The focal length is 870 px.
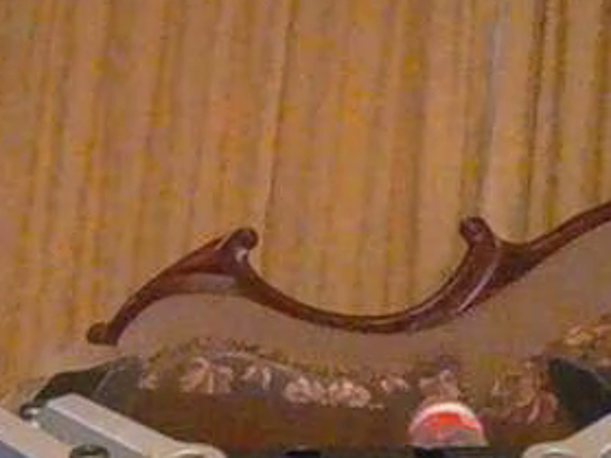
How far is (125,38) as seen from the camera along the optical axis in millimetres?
2521

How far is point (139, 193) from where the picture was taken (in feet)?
8.427

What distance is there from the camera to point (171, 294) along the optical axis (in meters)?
2.040

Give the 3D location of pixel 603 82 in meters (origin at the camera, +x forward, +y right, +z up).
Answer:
(2.644, 0.920, 0.455)

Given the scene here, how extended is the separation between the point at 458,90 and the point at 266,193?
65.9cm

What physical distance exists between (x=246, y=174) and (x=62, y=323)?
0.706m

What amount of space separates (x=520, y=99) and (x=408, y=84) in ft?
1.132

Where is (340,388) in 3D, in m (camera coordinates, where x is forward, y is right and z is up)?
(1.852, 0.073, -0.336)

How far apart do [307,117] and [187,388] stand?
106.8cm

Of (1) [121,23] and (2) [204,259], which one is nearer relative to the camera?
(2) [204,259]

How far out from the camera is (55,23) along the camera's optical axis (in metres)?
2.503

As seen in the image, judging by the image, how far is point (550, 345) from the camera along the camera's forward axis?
1948mm

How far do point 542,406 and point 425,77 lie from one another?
1.139 m

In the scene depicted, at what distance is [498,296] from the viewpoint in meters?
2.117

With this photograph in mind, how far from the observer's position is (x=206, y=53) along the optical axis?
8.329 ft

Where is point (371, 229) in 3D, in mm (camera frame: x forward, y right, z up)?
(2632, 198, 3)

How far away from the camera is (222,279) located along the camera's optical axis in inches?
81.11

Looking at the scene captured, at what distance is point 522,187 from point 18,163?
4.947 ft

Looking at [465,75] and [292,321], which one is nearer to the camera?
[292,321]

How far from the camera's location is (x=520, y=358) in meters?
2.002

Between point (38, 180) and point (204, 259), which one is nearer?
point (204, 259)
